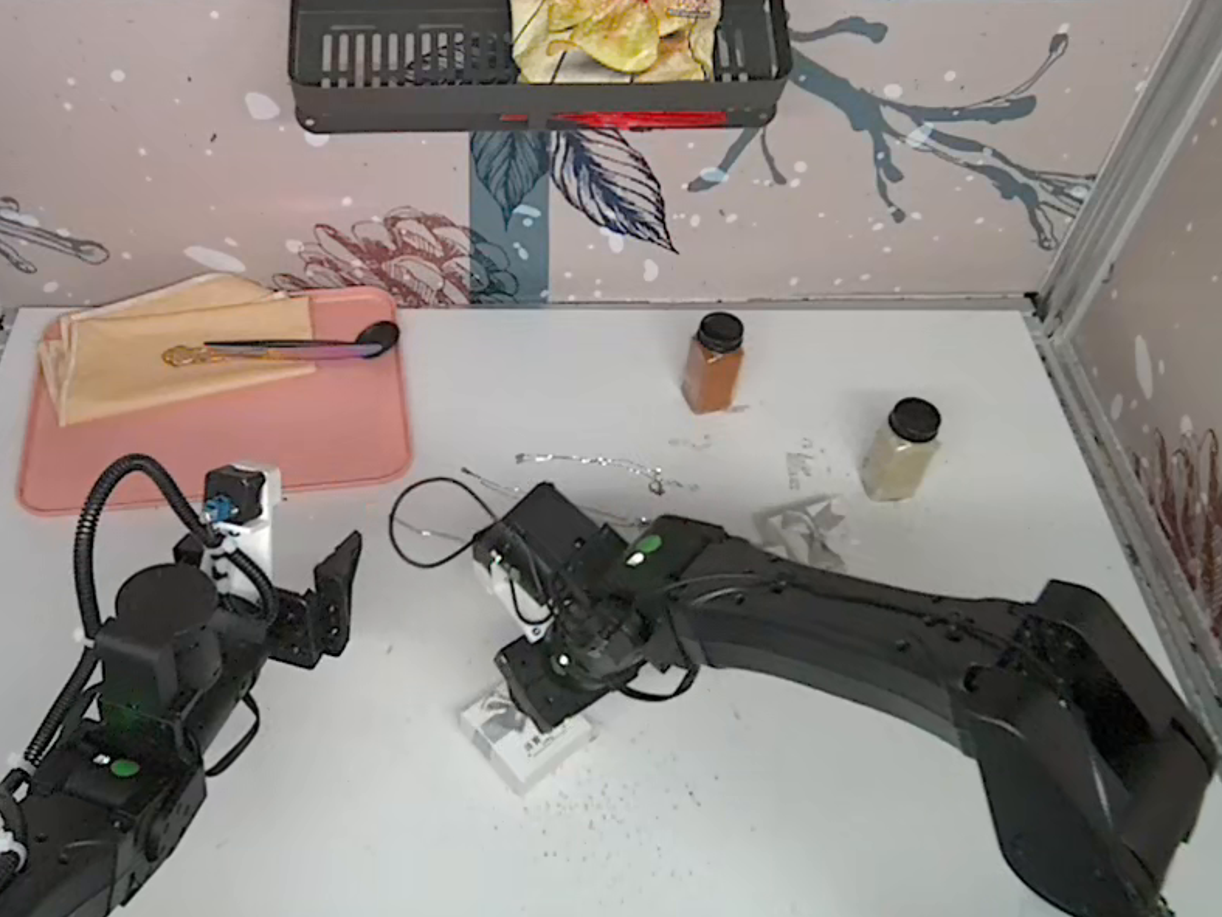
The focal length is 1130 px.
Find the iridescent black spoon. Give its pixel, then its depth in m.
(382, 339), 1.181 m
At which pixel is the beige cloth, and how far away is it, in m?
(104, 362), 1.185 m
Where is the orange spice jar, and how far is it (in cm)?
(714, 371), 110.4 cm
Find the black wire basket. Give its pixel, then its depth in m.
(379, 47), 0.955 m
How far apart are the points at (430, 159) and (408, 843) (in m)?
0.641
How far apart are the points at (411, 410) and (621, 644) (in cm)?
52.5
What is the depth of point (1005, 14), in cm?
101.1
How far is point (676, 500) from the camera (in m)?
1.082
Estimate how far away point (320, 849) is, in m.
0.871
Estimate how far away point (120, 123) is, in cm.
108.7
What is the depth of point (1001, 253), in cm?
121.6
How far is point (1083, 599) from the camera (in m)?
0.515
